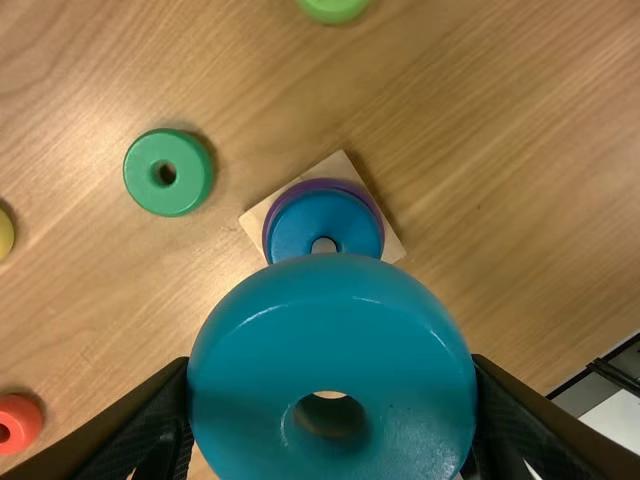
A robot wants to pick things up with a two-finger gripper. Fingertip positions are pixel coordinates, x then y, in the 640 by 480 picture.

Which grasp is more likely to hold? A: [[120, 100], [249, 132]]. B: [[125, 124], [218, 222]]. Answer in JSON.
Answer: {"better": "B", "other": "misses"}

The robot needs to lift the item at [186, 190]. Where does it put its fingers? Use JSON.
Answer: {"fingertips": [[164, 113], [182, 230]]}

